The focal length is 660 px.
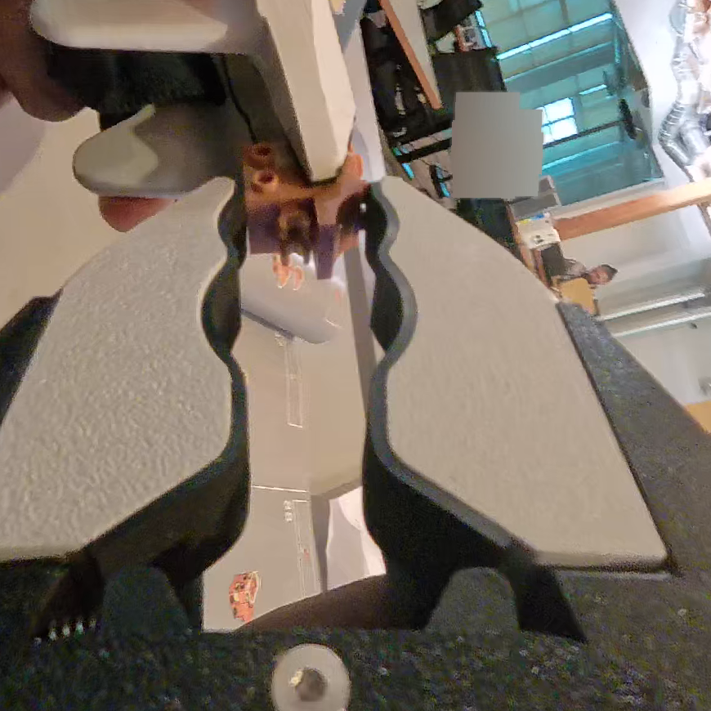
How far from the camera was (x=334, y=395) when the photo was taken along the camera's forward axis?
0.475 metres

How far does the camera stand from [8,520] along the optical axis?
66mm

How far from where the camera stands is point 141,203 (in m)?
0.171

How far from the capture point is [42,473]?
0.070m

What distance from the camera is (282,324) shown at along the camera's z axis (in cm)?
37.2

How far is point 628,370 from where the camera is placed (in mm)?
89
